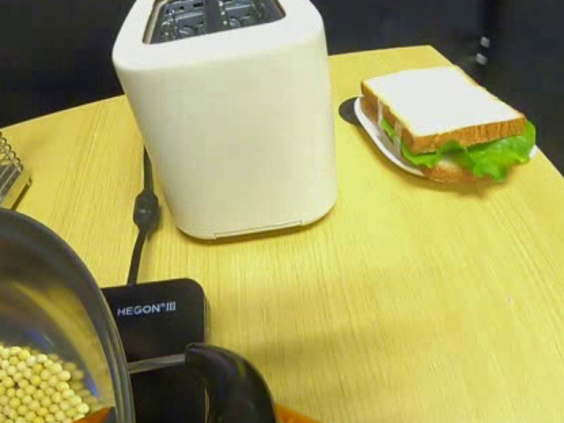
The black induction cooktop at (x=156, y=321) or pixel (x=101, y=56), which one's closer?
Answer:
Should be the black induction cooktop at (x=156, y=321).
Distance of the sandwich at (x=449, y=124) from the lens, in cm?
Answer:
28.9 cm or so.
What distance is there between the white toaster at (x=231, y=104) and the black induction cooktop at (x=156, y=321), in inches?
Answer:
My estimate is 5.2 in.
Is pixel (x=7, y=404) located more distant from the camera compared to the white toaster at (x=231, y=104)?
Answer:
no
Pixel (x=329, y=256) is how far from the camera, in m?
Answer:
The camera is 0.285 m from pixel (x=329, y=256).
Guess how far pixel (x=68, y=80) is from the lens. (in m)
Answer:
That's 0.591 m.
